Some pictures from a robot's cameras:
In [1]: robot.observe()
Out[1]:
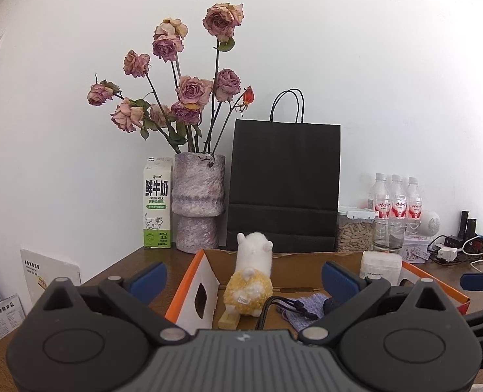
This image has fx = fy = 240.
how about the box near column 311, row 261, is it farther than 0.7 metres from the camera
No
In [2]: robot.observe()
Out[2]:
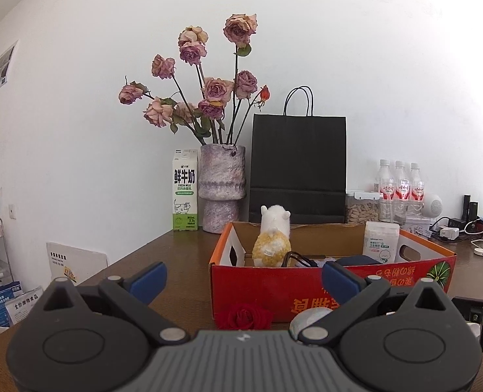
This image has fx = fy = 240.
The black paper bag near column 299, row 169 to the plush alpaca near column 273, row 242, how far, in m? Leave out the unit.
0.332
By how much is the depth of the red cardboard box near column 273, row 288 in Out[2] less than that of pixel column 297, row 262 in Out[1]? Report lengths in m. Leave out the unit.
0.148
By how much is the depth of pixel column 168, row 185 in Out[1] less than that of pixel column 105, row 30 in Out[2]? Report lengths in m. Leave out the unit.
0.178
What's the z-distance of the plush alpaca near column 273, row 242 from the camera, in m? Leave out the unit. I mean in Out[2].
0.323
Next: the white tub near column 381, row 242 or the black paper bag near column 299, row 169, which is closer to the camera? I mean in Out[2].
white tub
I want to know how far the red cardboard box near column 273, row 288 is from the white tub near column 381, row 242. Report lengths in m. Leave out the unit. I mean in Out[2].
0.248
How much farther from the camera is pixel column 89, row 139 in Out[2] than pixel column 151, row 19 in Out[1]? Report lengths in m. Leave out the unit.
0.166
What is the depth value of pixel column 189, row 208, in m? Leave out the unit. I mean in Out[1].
0.547
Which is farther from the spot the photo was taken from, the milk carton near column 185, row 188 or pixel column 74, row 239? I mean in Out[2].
pixel column 74, row 239
